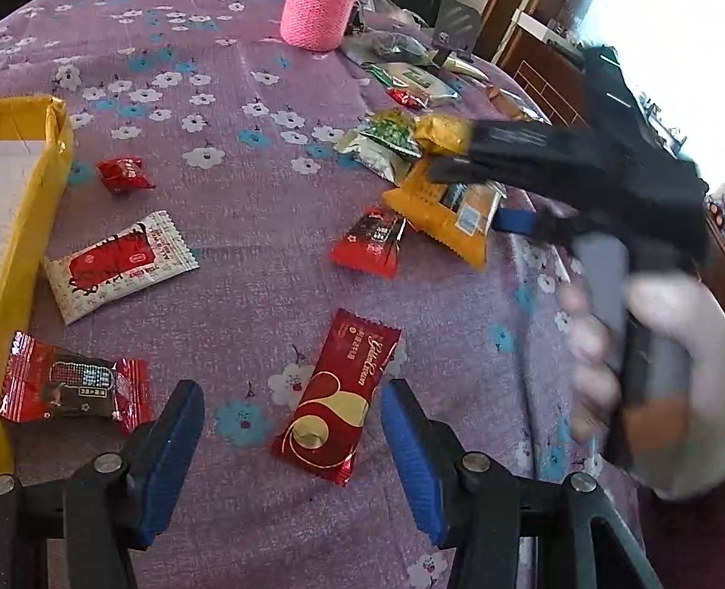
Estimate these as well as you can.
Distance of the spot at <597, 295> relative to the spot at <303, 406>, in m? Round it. 0.14 metres
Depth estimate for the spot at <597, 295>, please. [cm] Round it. 16 centimetres
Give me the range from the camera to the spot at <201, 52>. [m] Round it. 0.29 metres
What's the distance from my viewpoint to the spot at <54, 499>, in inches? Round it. 2 inches
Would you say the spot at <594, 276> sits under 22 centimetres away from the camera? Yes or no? yes
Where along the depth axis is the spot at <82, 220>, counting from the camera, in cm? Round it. 16 centimetres
